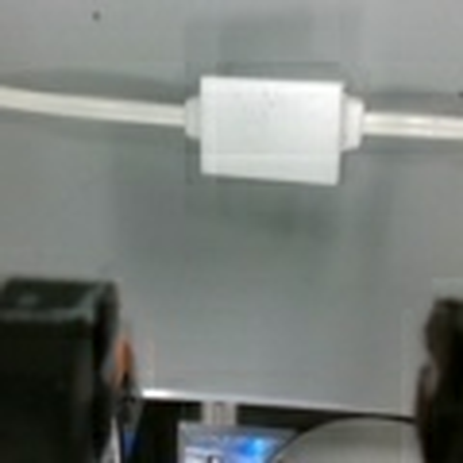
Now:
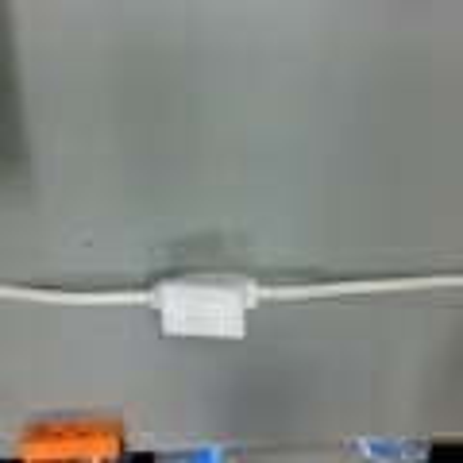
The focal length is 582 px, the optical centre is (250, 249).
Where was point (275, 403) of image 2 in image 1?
[370, 337]
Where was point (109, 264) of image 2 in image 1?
[124, 56]
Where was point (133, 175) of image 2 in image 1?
out of view
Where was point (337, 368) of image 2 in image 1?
out of view
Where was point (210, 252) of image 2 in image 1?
[289, 46]
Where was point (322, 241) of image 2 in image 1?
out of view
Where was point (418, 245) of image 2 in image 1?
out of view
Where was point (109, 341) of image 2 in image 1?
[118, 201]
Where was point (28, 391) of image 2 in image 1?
out of view
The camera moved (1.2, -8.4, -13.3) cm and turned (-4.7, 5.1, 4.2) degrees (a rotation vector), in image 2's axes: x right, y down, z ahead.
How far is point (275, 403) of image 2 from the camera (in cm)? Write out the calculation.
Match in image 1: (370, 337)
Lens distortion: small
With the camera's turn undone = (370, 337) rotated by (4.7, -5.1, -4.2) degrees = (320, 281)
Shift in y = 281 - 403 = -122 px
Pixels from centre = 281 - 249 = 32 px
Depth = (focal length · move down - pixels from centre · move ahead) / shift = (582 · (-8.4) - 32 · (-13.3)) / (-122) = (-4888.8 - (-425.6)) / (-122) = -4463.2 / (-122) = 36.6 cm
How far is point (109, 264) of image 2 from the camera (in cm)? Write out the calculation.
Match in image 1: (124, 56)
Lens distortion: small
With the camera's turn undone = (124, 56) rotated by (4.7, -5.1, -4.2) degrees = (47, 8)
Shift in y = 8 - 264 = -256 px
Pixels from centre = 8 - 249 = -241 px
Depth = (focal length · move down - pixels from centre · move ahead) / shift = (582 · (-8.4) - (-241) · (-13.3)) / (-256) = (-4888.8 - 3205.3) / (-256) = -8094.1 / (-256) = 31.6 cm
